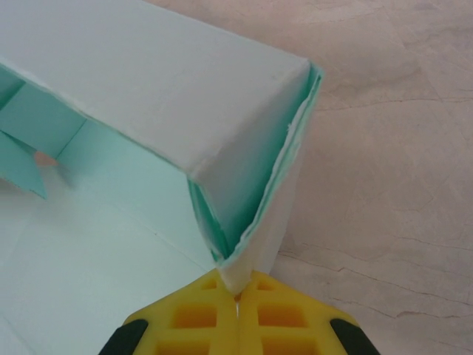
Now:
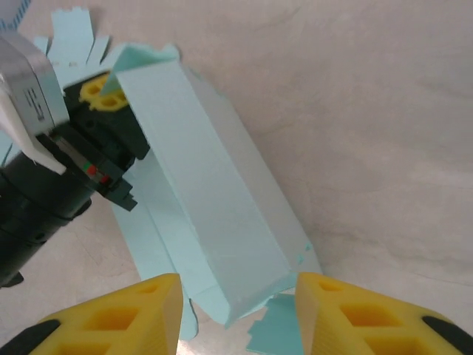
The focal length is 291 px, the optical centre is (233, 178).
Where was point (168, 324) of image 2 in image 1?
on the gripper
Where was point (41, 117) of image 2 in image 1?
out of view
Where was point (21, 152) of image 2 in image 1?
out of view
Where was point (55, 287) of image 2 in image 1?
out of view
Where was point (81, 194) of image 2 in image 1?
out of view
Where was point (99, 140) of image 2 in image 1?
out of view
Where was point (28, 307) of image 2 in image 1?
out of view
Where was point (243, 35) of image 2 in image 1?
out of view
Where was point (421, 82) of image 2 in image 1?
out of view
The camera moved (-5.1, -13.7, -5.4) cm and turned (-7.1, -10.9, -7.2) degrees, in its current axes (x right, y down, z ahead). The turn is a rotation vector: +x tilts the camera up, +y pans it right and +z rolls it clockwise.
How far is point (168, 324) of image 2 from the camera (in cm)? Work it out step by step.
Match in image 1: it moves with the camera, so can't triangulate
Estimated depth ≈ 7.9 cm
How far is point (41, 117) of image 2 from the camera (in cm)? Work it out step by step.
Match in image 1: out of view, so can't triangulate
Estimated depth ≈ 16.2 cm
